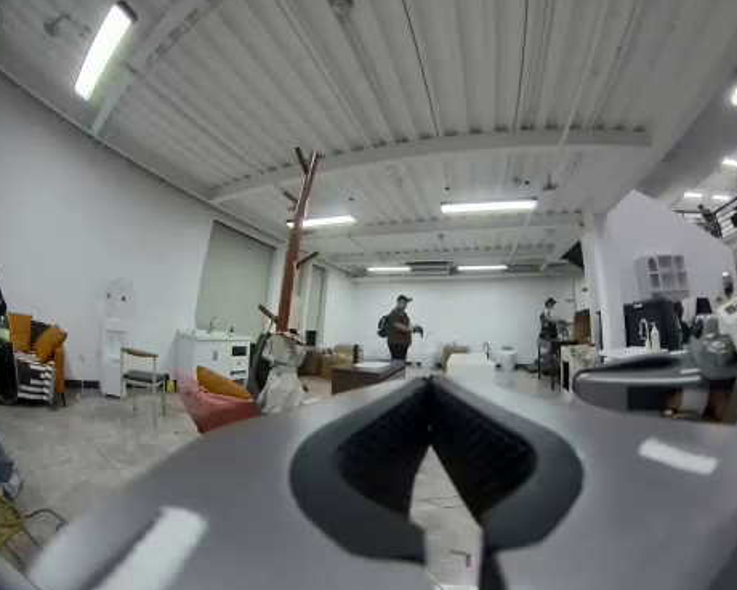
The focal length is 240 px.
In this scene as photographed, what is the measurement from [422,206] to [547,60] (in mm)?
2414

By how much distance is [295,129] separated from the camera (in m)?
1.943

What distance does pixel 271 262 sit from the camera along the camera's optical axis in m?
4.676

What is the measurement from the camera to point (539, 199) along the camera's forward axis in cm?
254.2

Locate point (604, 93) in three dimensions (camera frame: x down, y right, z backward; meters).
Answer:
(-1.484, 1.707, -0.855)

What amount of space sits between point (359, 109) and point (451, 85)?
0.772 m

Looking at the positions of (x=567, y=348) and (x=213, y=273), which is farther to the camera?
(x=213, y=273)

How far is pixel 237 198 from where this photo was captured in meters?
3.445

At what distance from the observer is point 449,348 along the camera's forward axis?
5.541 m

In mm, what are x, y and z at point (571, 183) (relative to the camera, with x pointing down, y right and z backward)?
(-1309, 2410, -2047)

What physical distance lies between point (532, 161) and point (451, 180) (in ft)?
3.144

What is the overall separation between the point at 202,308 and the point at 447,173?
3.824 m

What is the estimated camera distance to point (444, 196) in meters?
2.870

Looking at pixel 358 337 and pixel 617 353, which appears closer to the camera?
pixel 617 353

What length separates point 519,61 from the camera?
931mm

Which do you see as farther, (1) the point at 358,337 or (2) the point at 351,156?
(1) the point at 358,337

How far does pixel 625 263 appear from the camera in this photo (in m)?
2.328

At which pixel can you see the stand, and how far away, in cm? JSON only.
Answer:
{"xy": [295, 255], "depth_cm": 71.5}
